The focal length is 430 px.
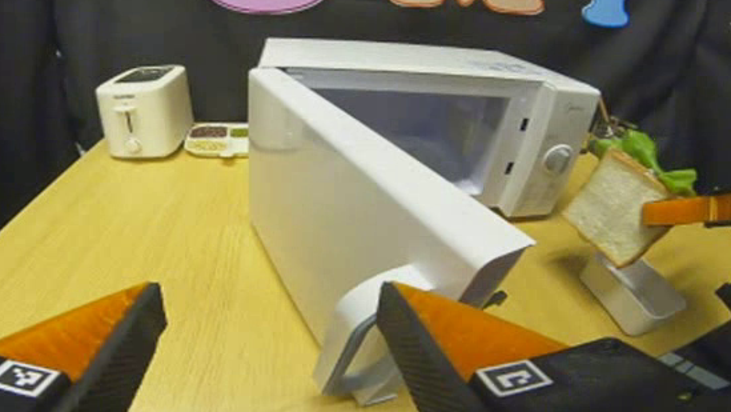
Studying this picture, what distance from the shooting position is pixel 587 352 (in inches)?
3.68

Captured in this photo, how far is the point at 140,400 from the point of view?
0.273 m

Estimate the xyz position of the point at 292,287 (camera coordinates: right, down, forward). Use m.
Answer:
(-0.066, 0.089, 0.394)

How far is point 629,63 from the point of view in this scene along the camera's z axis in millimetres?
843

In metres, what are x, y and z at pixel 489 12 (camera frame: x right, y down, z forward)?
(0.272, -0.423, 0.759)

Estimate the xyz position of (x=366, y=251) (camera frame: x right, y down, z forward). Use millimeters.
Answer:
(1, 28, 234)

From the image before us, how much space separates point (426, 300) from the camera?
5.57 inches

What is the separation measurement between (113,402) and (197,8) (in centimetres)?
80.3

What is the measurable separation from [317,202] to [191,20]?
0.635 metres

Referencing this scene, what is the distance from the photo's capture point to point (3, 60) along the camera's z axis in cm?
50.7

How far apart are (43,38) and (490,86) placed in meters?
0.811

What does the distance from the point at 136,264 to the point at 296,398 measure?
24.7cm

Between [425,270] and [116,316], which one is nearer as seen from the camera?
[116,316]

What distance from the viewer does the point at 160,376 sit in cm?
30.1

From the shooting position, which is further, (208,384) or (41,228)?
(41,228)

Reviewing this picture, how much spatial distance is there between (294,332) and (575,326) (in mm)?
290

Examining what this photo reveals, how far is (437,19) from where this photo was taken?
0.755m

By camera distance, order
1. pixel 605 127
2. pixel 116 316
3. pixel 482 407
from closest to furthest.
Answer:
pixel 482 407
pixel 116 316
pixel 605 127

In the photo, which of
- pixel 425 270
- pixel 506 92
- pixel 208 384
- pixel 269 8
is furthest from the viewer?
pixel 269 8

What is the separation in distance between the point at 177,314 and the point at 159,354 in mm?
58

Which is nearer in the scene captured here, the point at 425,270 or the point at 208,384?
the point at 425,270

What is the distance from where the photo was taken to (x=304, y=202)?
12.28 inches

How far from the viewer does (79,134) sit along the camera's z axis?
798 millimetres
